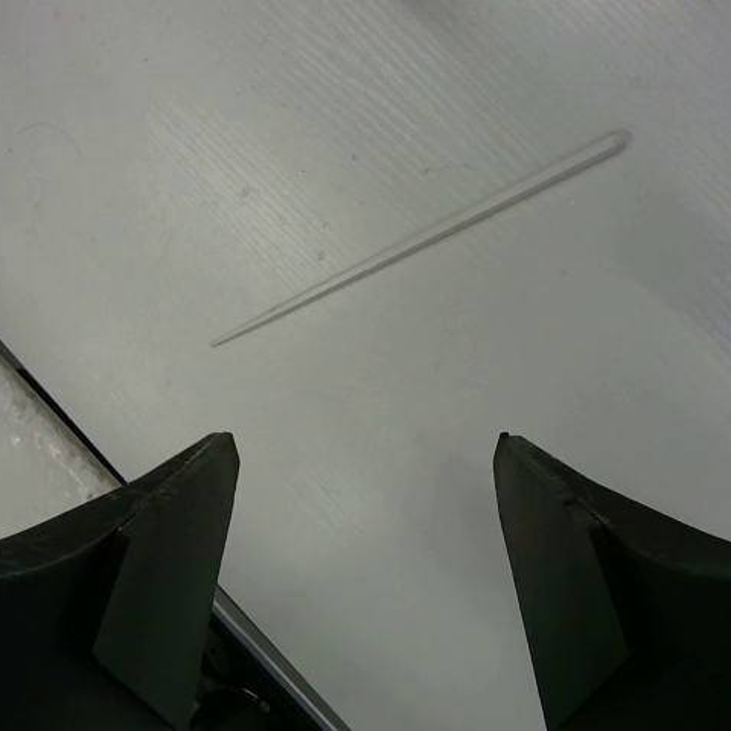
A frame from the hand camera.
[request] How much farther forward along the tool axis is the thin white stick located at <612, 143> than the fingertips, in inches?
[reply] 5.6
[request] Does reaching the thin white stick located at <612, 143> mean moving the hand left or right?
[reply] right
